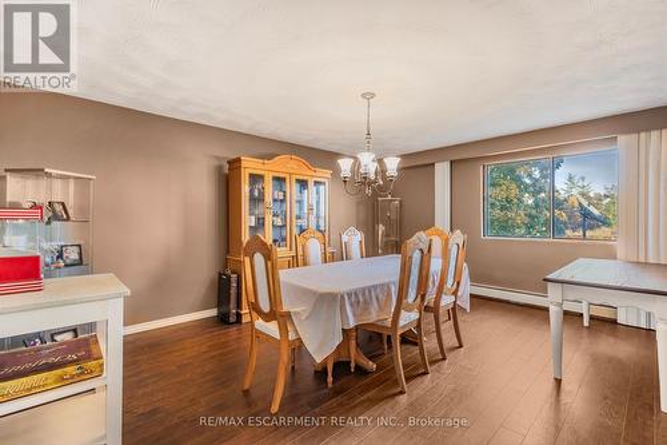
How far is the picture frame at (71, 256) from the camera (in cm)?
279.0
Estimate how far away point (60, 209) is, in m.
2.629
